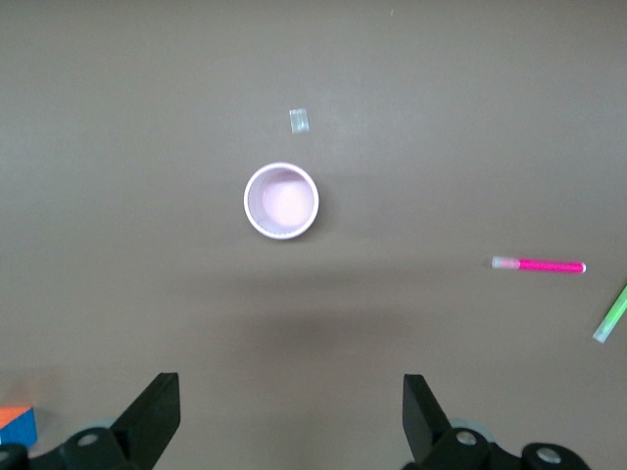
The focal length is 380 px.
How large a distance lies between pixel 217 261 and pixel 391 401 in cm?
34.1

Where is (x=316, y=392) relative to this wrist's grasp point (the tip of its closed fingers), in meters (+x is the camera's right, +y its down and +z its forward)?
(0.011, 0.175, 0.423)

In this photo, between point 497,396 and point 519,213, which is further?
point 497,396

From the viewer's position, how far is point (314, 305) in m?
0.567

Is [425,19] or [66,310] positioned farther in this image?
[66,310]

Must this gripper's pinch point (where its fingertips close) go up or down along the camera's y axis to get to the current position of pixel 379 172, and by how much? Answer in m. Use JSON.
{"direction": "up", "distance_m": 0.156}

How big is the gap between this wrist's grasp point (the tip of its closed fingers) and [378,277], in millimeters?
407

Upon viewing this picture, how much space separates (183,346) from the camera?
1.916 ft

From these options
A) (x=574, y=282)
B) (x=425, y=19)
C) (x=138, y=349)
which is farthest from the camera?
(x=138, y=349)

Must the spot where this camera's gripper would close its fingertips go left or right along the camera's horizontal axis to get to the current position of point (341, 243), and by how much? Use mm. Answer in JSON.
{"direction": "right", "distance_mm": 46}

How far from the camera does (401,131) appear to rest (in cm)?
52.8

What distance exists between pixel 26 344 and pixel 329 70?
623mm

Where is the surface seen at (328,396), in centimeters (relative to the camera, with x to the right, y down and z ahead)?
(1.9, 24.3, 58.7)

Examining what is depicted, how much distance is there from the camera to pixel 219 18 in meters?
0.515

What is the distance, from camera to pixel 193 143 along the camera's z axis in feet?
1.773

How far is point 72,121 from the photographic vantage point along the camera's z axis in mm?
542

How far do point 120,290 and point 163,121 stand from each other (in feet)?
0.855

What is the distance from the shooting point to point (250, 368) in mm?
585

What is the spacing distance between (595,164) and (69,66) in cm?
75.2

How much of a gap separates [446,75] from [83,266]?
1.955 feet

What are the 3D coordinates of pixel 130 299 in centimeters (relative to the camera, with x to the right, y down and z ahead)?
(-28.3, 9.1, 57.6)

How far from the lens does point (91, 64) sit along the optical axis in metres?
0.530

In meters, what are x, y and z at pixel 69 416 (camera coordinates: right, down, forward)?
(-0.400, 0.287, 0.608)

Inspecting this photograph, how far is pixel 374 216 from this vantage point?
54.6 cm

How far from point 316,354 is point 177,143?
0.373m

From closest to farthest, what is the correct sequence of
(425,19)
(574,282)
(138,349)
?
(425,19) → (574,282) → (138,349)

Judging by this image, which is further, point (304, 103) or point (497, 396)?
point (497, 396)
